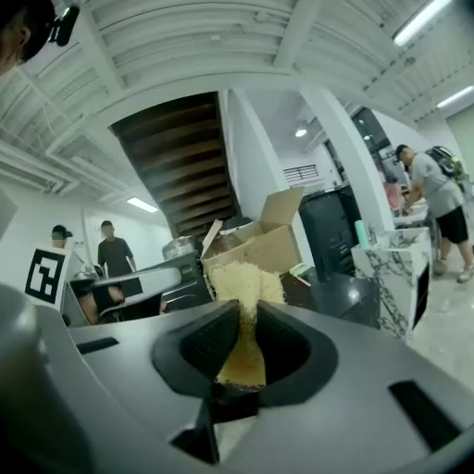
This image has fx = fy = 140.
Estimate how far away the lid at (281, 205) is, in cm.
96.8
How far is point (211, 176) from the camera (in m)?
2.11
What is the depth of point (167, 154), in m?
1.55
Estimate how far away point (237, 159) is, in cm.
173.9
